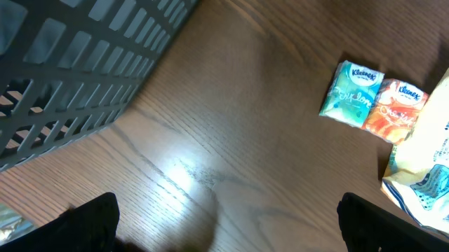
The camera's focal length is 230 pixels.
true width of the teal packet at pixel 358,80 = 54mm
